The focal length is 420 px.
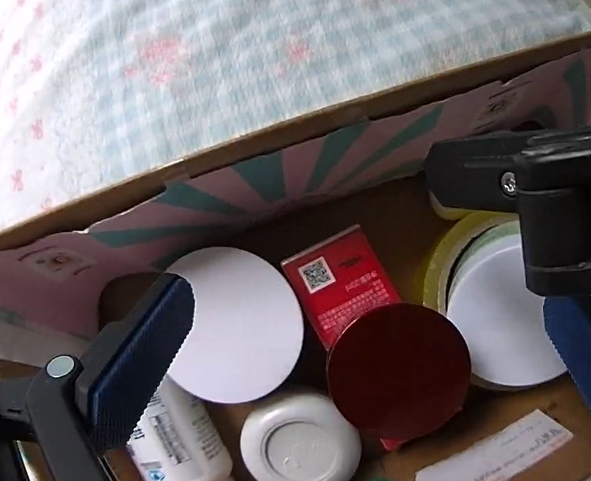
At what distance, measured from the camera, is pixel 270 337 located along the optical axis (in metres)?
0.173

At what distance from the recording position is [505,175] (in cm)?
8.7

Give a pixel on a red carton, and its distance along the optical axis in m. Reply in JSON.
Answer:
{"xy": [344, 285], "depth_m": 0.189}

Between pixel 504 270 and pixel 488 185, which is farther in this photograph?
pixel 504 270

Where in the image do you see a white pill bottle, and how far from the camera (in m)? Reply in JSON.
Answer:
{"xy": [181, 451], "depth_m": 0.178}

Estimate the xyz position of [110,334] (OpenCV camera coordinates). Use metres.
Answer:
(-0.044, 0.023, 0.090)

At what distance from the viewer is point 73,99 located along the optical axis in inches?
10.22

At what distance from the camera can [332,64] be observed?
24.7cm

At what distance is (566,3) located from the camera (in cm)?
23.6

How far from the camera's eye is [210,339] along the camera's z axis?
0.568 feet

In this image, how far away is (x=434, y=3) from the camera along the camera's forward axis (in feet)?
0.814

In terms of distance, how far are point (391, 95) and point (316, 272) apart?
0.285 feet

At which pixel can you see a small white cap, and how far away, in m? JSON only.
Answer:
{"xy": [301, 448], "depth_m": 0.174}

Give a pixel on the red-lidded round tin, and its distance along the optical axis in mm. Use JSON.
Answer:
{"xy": [399, 366], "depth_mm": 148}

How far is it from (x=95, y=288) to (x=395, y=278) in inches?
6.64

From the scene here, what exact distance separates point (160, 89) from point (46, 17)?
0.157 metres

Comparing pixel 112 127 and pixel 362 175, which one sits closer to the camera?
pixel 362 175

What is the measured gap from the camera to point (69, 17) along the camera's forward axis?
27.3cm

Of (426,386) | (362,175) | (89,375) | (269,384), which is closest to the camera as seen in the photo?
(89,375)

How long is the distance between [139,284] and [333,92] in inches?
6.43

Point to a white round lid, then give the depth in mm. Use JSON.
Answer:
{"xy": [235, 326], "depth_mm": 174}

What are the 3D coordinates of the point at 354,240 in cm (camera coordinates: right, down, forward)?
(2.7, 0.0, 19.1)
